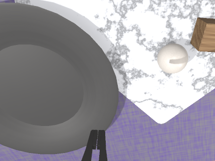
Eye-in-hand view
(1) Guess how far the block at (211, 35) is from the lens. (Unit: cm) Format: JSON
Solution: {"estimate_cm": 21.8}
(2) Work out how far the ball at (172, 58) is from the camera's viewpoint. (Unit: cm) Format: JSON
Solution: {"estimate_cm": 22.8}
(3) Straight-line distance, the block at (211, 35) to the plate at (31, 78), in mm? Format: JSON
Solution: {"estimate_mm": 231}
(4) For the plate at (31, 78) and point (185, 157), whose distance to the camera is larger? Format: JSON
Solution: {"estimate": "point (185, 157)"}
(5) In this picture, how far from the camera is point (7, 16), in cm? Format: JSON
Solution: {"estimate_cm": 23.1}
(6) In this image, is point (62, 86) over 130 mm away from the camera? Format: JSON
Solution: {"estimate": true}
